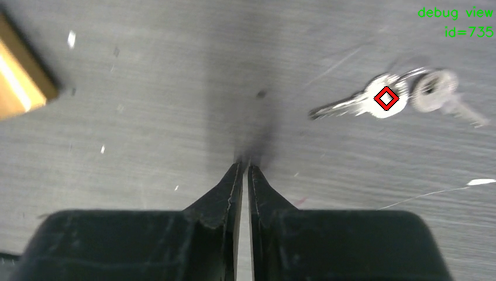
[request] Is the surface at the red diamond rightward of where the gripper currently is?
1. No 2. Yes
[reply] 2. Yes
